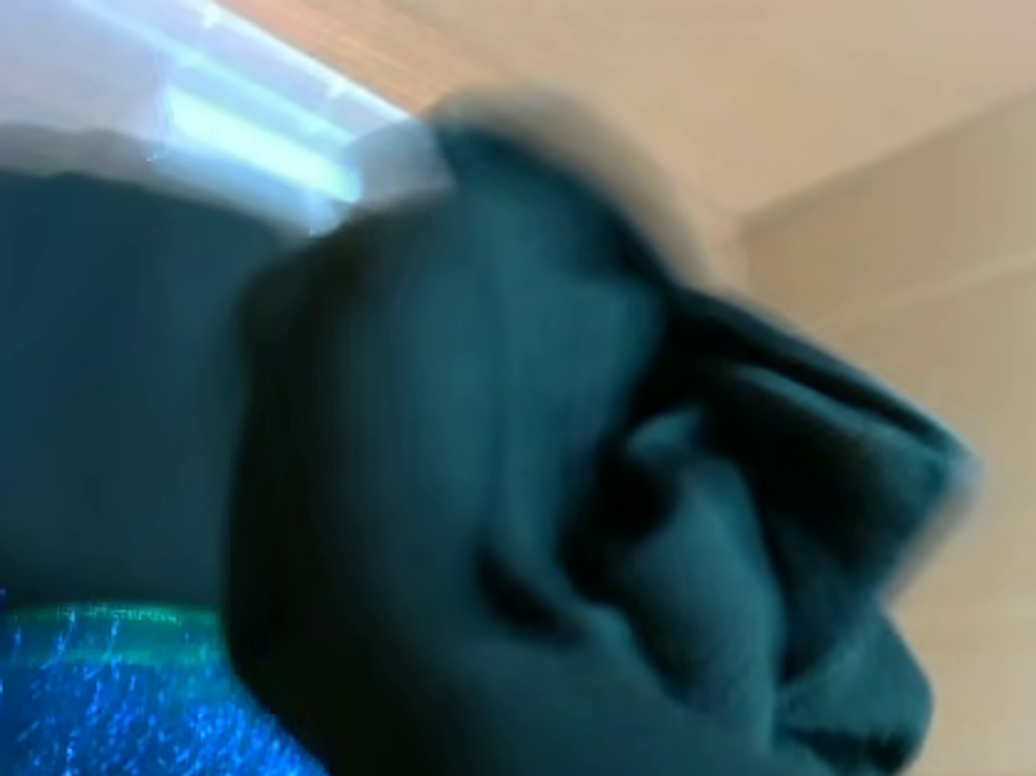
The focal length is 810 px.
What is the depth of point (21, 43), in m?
0.240
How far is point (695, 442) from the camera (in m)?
0.104
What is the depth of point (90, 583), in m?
0.238
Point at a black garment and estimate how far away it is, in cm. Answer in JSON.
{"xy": [63, 380], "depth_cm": 23.3}
